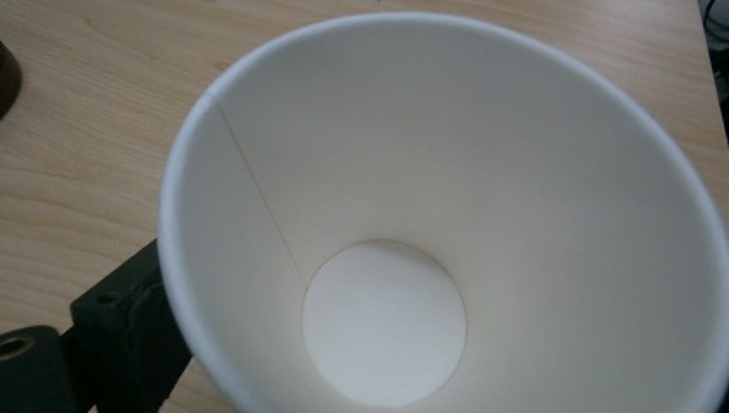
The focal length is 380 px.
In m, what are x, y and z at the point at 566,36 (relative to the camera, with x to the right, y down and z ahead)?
(0.136, -0.113, 0.248)

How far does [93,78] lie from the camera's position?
20.1 cm

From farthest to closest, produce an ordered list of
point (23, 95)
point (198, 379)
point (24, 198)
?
point (23, 95)
point (24, 198)
point (198, 379)

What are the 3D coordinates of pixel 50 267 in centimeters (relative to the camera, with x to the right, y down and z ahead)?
(-12.1, 2.4, 14.3)

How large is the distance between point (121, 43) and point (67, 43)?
0.029 metres

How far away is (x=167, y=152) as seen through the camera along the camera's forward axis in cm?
17.7

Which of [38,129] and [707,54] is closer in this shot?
[38,129]

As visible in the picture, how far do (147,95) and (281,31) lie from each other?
8.8 centimetres

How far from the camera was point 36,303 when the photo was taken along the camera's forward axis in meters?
0.136

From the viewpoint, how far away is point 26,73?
0.200 metres

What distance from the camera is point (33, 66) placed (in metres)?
0.203

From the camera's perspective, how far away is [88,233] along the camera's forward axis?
0.152 metres

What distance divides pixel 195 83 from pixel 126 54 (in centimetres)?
4.9

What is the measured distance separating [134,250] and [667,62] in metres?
0.322

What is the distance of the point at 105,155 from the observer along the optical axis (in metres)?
0.174

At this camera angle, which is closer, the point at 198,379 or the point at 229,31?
the point at 198,379

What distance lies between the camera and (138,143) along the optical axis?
17.9 centimetres

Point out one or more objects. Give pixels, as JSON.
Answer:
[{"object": "cup", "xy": [447, 214]}]
